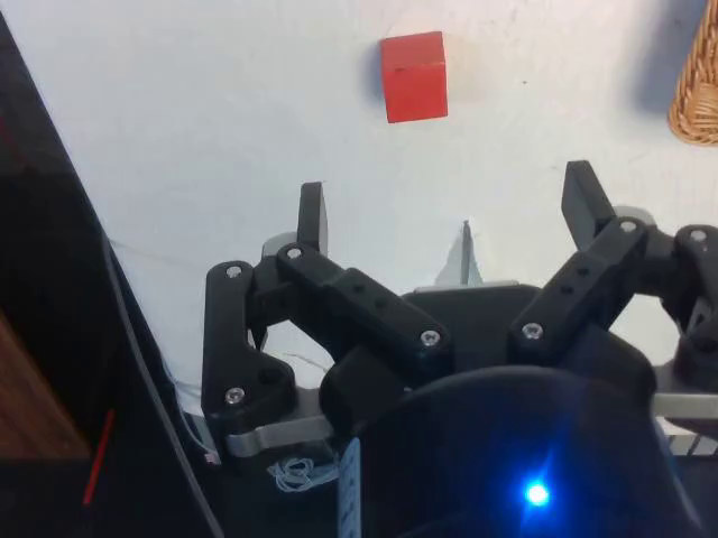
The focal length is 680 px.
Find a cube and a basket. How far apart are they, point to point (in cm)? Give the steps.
Cube: pixel (413, 74), depth ≈ 52.4 cm
Basket: pixel (698, 87), depth ≈ 53.4 cm
Difference in the image plane ≈ 22.2 cm
Depth difference = 53.4 - 52.4 = 1.0 cm
Distance = √(difference in the image plane² + depth difference²) = √(22.2² + 1.0²) = 22.2 cm
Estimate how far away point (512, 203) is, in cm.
68.3
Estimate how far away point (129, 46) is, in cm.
57.4
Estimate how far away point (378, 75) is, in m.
0.584
